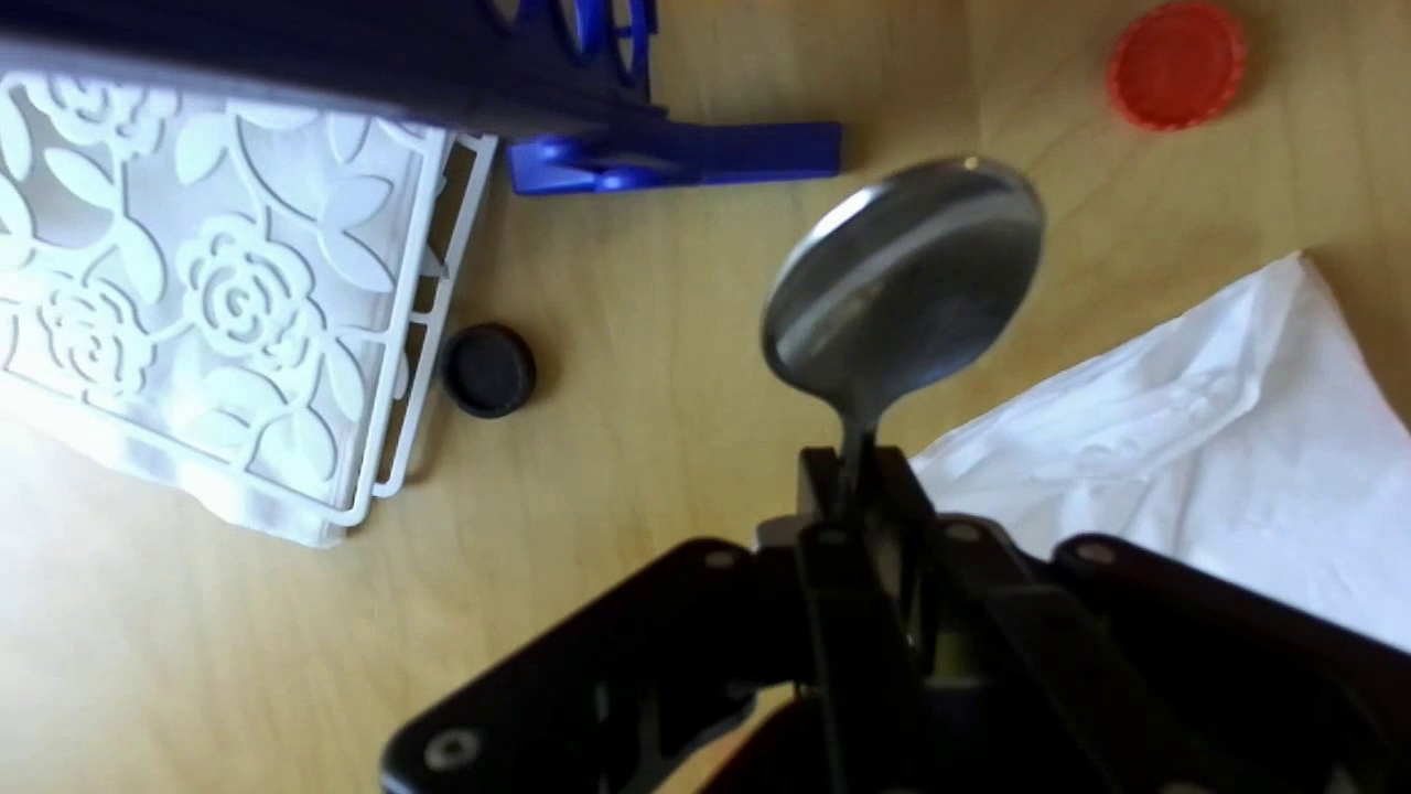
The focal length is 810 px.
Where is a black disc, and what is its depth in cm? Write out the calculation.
Location: (487, 371)
Edges: (470, 325), (506, 415)
Size in the image = √((506 - 470)² + (415 - 325)²) = 97 px
Physical size ≈ 3.2 cm
Depth = focal length × physical size / size in the image = 810 × 3.2 / 97 = 26.7 cm
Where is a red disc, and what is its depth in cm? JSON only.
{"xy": [1178, 66], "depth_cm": 21.5}
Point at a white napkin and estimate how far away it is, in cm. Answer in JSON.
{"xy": [1202, 441], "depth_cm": 23.3}
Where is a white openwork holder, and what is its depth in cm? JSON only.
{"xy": [245, 291], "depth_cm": 24.4}
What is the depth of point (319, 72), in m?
0.078
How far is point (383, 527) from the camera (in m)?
0.303
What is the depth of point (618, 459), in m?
0.279
